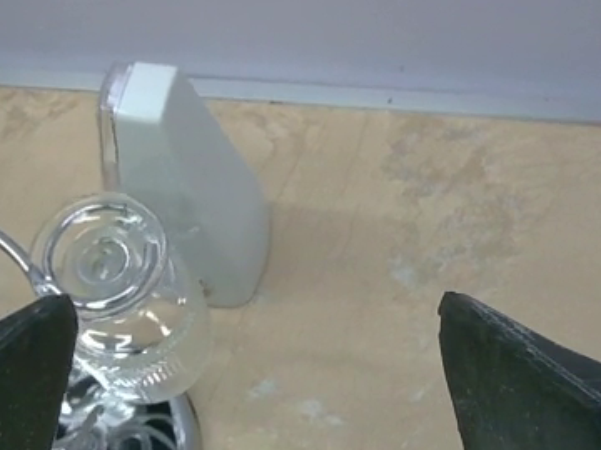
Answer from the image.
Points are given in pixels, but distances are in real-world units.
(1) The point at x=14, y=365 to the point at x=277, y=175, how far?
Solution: 43.8 cm
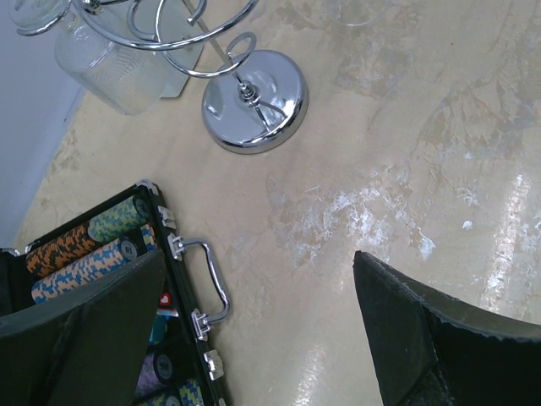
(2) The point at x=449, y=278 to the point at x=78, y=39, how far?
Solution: 39.8 cm
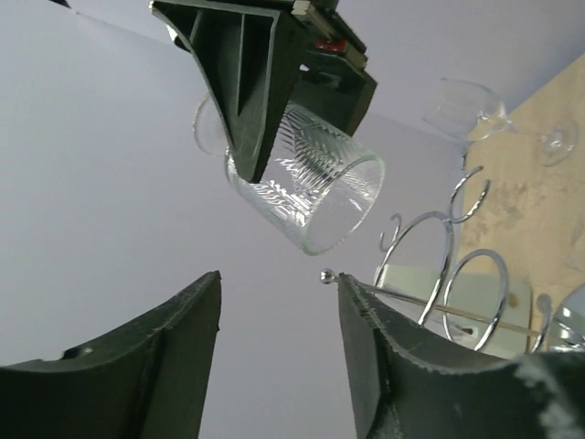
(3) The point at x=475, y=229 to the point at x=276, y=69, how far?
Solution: 60.2 cm
